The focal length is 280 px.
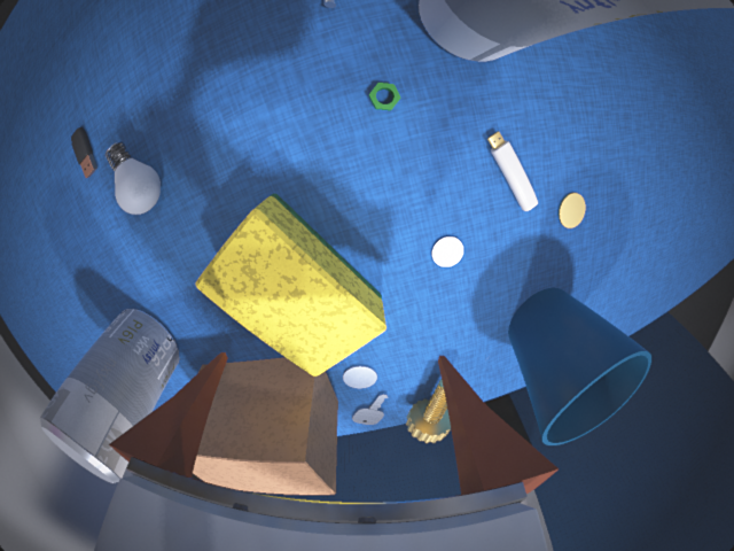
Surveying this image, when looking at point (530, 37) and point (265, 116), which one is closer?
point (530, 37)

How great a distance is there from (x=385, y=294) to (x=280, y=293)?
0.068 metres

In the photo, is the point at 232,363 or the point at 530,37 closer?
the point at 530,37

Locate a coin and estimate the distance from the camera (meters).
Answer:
[447,251], 0.158 meters

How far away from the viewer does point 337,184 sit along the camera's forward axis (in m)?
0.139

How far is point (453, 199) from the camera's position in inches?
5.70

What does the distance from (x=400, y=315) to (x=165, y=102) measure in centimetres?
19.4

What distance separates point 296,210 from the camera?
0.145m

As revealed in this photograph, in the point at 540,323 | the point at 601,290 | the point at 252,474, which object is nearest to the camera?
the point at 252,474

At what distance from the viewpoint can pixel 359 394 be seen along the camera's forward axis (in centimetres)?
21.9

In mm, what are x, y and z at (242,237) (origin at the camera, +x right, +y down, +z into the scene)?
(-55, -17, 115)

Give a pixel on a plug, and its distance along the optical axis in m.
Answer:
[513,171], 0.129 m

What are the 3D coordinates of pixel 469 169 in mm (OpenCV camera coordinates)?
(55, -56, 137)

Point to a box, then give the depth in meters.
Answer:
[271,431], 0.140 meters

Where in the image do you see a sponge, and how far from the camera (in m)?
(293, 288), 0.129 m

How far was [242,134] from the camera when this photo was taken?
0.404ft

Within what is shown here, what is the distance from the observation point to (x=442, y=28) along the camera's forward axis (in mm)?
85

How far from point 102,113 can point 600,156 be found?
1.058ft

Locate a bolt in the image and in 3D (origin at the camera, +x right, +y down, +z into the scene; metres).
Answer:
[429,418], at (0.049, 0.113, 0.201)

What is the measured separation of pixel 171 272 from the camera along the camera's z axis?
15.9 cm

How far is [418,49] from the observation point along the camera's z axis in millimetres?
106

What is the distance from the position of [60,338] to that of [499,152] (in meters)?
0.465

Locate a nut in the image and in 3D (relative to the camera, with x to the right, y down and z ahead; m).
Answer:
(388, 88), at (0.010, -0.087, 0.113)
